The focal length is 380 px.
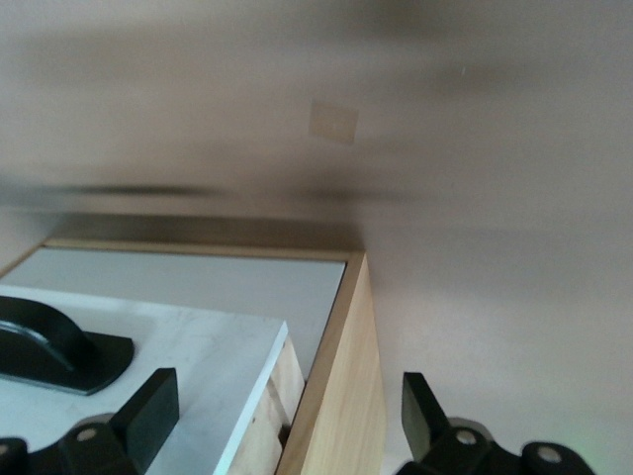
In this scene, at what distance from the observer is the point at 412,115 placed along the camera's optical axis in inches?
8.46

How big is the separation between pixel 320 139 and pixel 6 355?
19.5 centimetres

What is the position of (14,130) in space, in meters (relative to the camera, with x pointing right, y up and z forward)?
(-0.242, 0.086, 0.301)

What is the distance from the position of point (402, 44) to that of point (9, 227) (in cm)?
41.7

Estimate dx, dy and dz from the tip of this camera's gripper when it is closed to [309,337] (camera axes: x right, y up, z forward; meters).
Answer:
(0.005, 0.000, 0.067)

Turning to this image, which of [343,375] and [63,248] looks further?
[63,248]

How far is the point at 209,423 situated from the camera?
150 mm

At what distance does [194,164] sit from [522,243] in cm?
23.2

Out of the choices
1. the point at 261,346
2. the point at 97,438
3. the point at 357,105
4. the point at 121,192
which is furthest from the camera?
the point at 121,192

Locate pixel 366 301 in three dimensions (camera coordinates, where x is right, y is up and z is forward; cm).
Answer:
(3.6, -4.8, 29.5)

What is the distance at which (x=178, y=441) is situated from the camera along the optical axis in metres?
0.145

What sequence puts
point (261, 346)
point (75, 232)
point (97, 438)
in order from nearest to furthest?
1. point (97, 438)
2. point (261, 346)
3. point (75, 232)

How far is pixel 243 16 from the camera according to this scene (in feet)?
0.673

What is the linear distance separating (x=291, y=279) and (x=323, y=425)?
0.103 meters

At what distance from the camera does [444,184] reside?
237mm

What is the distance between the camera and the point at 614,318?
0.876 ft

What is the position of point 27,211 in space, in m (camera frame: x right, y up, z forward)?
(-0.279, 0.027, 0.362)

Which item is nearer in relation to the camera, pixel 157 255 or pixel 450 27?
pixel 450 27

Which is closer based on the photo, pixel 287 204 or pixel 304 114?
pixel 304 114

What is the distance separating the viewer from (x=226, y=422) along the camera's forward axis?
0.490 feet

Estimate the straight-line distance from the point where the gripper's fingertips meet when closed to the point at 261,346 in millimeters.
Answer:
23

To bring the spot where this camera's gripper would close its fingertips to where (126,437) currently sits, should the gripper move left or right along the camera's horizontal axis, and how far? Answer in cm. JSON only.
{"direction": "left", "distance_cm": 4.6}

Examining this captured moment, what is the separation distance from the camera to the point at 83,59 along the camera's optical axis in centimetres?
24.6

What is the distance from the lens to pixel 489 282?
10.85 inches

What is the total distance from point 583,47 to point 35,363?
29.0cm

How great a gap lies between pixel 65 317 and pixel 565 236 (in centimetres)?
27.8

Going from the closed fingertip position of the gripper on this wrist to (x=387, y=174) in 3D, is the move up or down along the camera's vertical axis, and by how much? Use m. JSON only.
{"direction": "up", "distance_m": 0.100}
